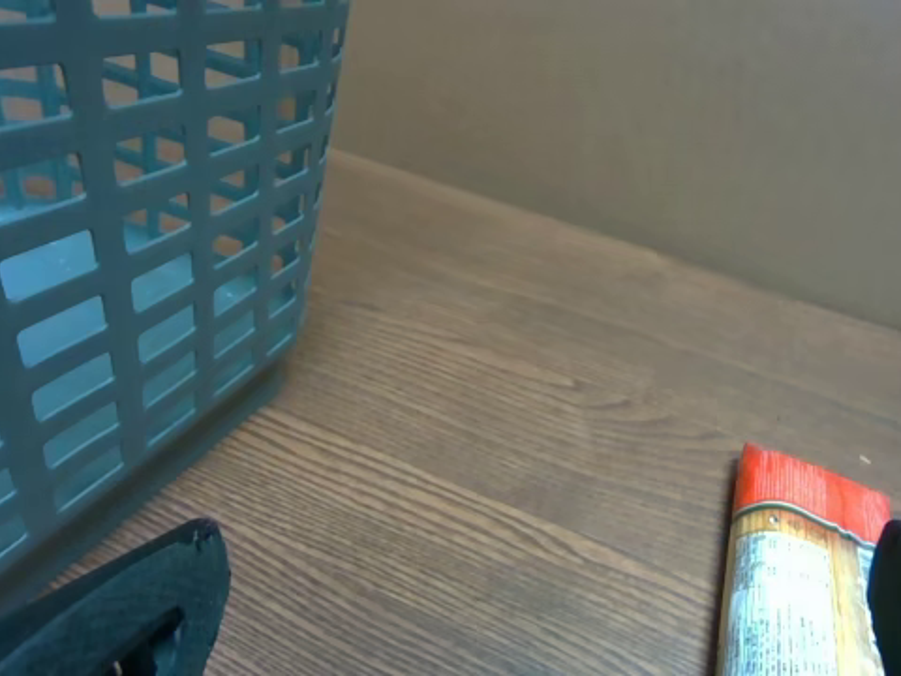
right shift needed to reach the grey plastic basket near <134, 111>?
Nope.
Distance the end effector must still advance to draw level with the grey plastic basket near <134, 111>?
11.0 cm.
